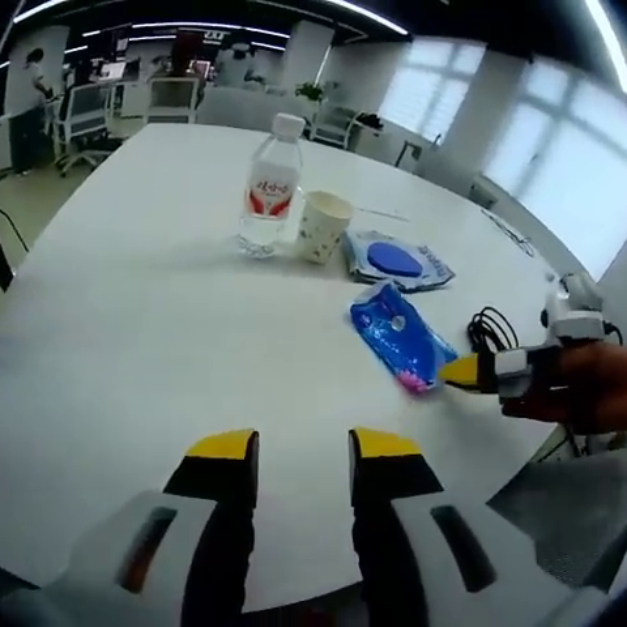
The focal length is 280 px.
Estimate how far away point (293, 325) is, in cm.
28.3
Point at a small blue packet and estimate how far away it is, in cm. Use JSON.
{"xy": [391, 325], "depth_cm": 30.6}
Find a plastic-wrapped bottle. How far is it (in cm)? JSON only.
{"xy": [277, 160], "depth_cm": 25.2}
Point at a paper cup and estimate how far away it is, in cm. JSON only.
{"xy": [327, 214], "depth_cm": 30.4}
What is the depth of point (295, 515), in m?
0.16
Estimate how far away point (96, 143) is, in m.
1.96
